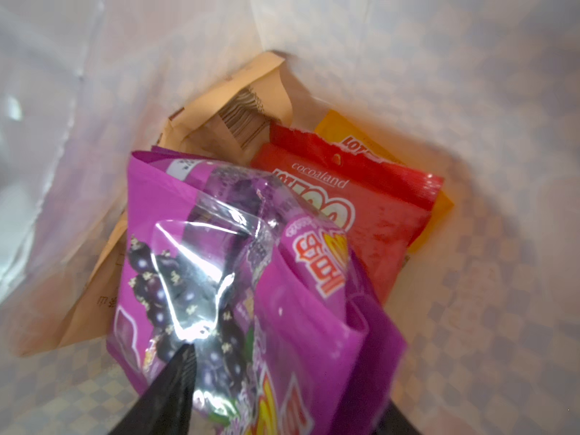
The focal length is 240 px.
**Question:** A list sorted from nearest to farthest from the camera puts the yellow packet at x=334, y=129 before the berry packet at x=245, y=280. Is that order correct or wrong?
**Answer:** Wrong

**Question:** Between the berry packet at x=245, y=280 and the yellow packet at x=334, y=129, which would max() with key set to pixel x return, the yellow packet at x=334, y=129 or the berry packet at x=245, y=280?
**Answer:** The yellow packet

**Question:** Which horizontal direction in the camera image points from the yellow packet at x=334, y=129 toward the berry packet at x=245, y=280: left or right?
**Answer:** Left

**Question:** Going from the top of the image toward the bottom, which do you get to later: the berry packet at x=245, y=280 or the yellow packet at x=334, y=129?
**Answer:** The berry packet

